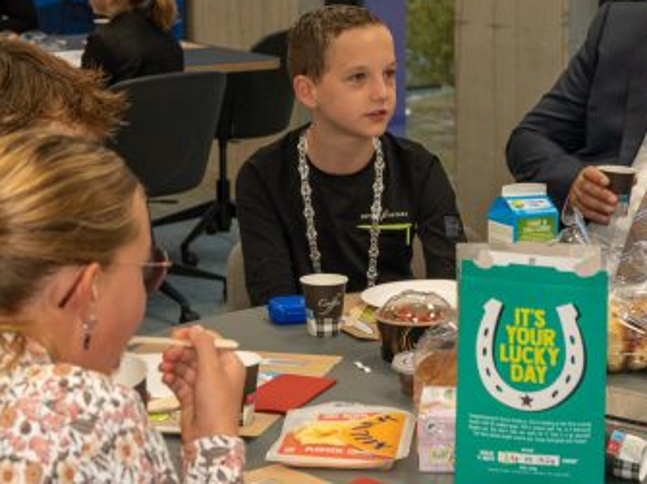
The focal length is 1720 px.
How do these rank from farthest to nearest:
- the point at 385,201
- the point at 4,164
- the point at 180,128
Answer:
the point at 180,128, the point at 385,201, the point at 4,164

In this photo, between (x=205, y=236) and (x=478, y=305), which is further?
(x=205, y=236)

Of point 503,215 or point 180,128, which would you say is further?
point 180,128

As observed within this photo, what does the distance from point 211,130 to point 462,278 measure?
374cm

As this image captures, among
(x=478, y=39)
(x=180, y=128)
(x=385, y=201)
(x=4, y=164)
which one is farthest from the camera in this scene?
(x=478, y=39)

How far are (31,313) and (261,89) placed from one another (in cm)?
495

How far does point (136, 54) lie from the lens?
5713 millimetres

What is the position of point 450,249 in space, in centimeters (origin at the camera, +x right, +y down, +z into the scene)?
(25, 2, 340)

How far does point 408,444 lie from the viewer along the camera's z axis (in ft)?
7.28

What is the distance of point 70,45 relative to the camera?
659cm

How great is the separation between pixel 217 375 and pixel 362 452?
350 mm

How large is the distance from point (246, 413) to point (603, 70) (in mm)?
1855

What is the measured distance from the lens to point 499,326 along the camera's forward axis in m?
2.00

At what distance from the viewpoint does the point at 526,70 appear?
250 inches

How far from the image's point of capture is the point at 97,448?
5.17 feet

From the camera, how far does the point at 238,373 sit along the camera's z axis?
1912 mm

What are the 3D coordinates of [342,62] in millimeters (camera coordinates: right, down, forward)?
(38, -350, 3347)

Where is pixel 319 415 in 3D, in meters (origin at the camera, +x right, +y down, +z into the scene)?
(-0.01, 0.23, 2.33)

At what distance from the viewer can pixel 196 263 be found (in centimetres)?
666

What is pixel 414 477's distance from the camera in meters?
2.14

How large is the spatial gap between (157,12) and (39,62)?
320cm

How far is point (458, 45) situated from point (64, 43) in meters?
1.53
